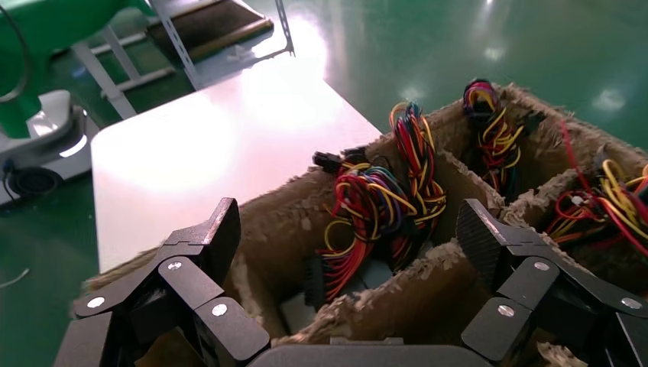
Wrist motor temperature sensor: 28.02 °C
Estimate how far pixel (600, 206) lies from pixel (257, 199) in the physical scene. Use centimeters. Roughly is fine. Say it as you would aloud. Twenty-five centimetres
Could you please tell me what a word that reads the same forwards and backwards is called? A palindrome
how far is the spot at (367, 279) from pixel (632, 66) in real life
Use centimeters. Roughly is fine. Say it as you would aloud. Two hundred nineteen centimetres
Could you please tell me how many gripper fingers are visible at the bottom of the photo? There are two gripper fingers visible.
Need the farther of pixel (600, 206) and the spot at (367, 279) from the camera. The spot at (367, 279)
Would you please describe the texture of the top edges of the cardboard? Rough, torn and frayed
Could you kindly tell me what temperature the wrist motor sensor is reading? The wrist motor temperature sensor reads 28.02 °C.
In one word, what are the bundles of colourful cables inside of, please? Box
